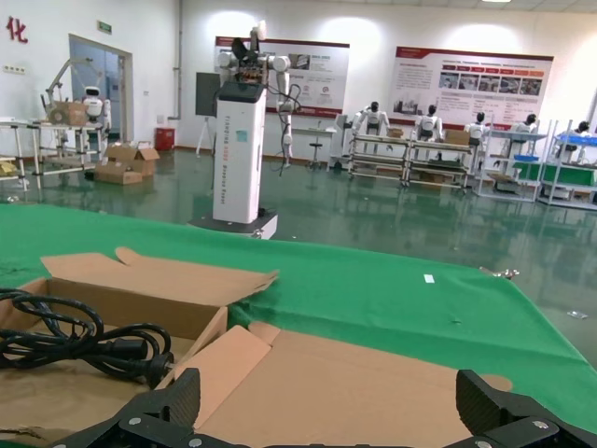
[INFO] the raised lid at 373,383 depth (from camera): 1.3 feet
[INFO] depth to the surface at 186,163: 20.4 feet
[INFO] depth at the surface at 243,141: 8.3 feet
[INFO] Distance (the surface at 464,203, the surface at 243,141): 12.0 feet
